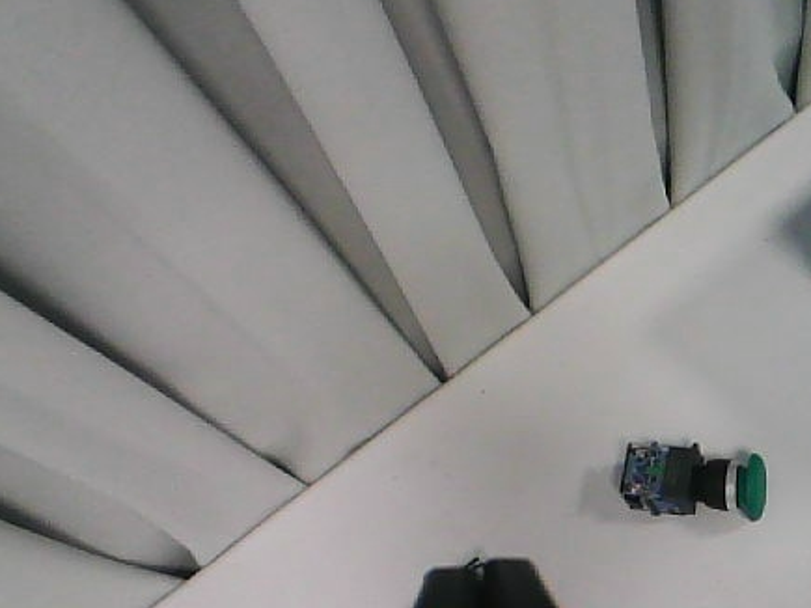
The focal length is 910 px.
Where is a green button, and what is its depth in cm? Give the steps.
Pixel: (750, 476)
Opposite edges: (751, 456), (751, 519)
Span in pixels = 519 − 456 = 63 px
True span ≈ 3.5 cm
Distance from the camera = focal length × true span / span in pixels = 910 × 3.5 / 63 = 50.6 cm
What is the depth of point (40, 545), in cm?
49.9
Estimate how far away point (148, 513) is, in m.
0.517
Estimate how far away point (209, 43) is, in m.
0.353
